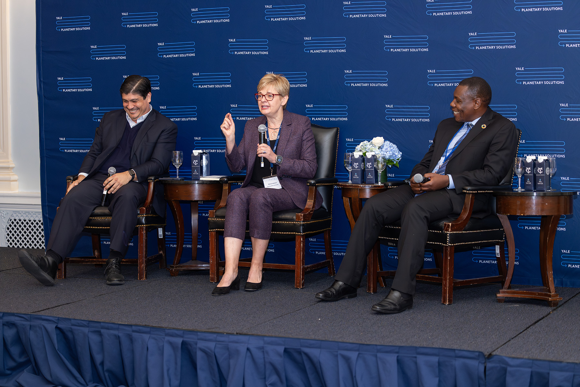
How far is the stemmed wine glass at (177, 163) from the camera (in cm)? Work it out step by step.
Opposite edges: (177, 150), (177, 178)
Real size ≈ 20.0 cm
Apparent size = 178 - 150 = 28 px
Focal length ≈ 570 px
Depth = focal length * real size / apparent size = 570 * 20.0 / 28 = 407.1 cm
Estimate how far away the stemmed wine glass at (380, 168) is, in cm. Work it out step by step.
Opposite edges: (380, 154), (380, 185)
Real size ≈ 19.7 cm
Apparent size = 185 - 154 = 31 px
Depth = focal length * real size / apparent size = 570 * 19.7 / 31 = 362.2 cm
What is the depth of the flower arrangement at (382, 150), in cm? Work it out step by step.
Opposite edges: (356, 146), (398, 165)
Real size ≈ 30.0 cm
Apparent size = sqrt((398 - 356)^2 + (165 - 146)^2) = 46 px
Depth = focal length * real size / apparent size = 570 * 30.0 / 46 = 371.7 cm
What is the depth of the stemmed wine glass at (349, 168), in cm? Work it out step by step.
Opposite edges: (350, 152), (348, 182)
Real size ≈ 19.5 cm
Apparent size = sqrt((350 - 348)^2 + (182 - 152)^2) = 30 px
Depth = focal length * real size / apparent size = 570 * 19.5 / 30 = 370.5 cm
